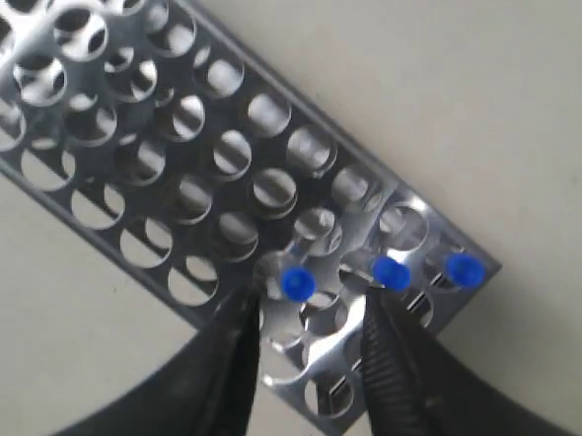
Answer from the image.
Lining my fingers up with the blue cap at (391, 274) takes a sideways move of 3.2 cm to the right.
Projected onto the approach axis, the distance from the fingertips to the blue cap at (391, 274) comes to 6.7 cm.
